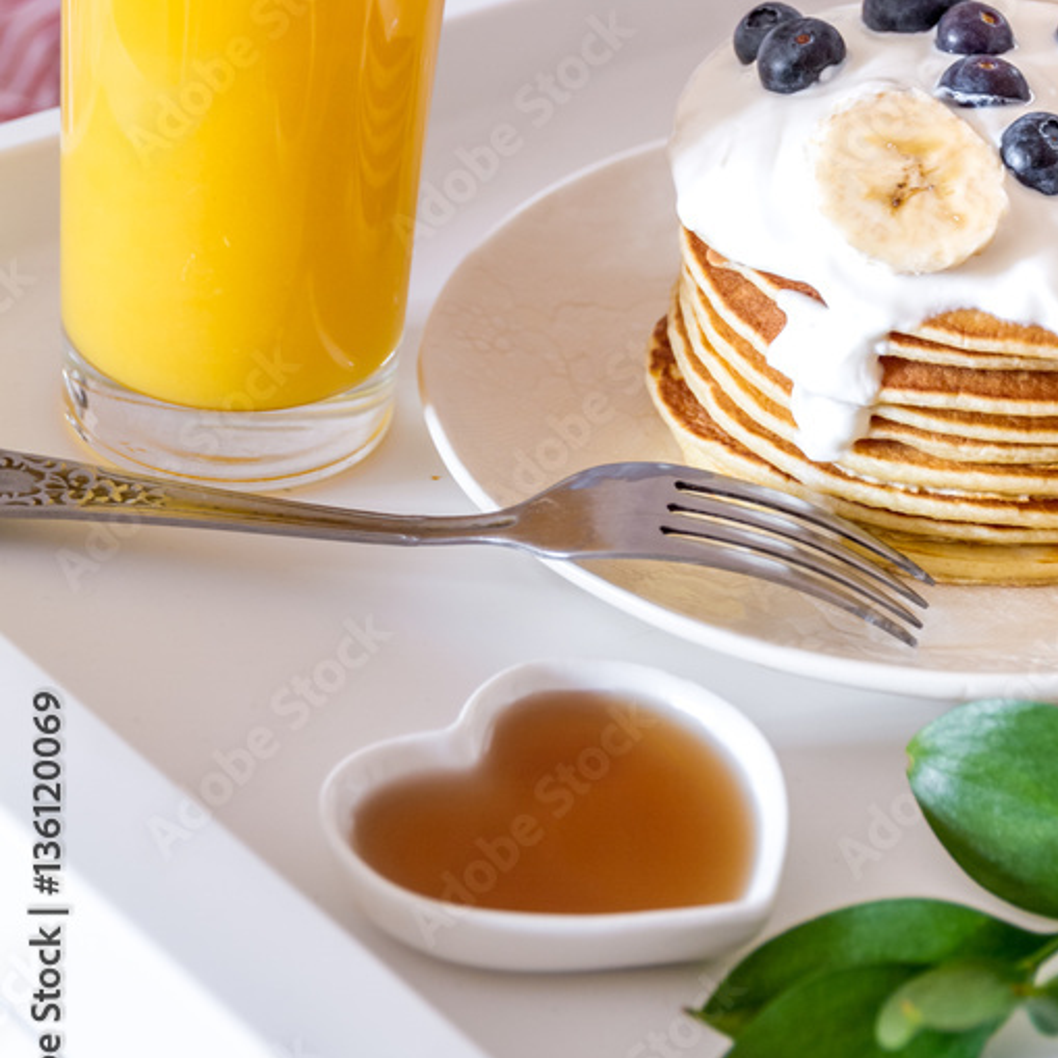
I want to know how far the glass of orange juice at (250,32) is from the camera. 57.2 cm.
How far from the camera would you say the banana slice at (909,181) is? 57.6 cm.
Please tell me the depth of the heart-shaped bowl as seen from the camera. 51.7 cm.
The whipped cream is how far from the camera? 57.2 cm.
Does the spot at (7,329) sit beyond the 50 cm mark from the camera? Yep.
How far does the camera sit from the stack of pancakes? 57.9 cm.
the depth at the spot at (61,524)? 59.5 cm.
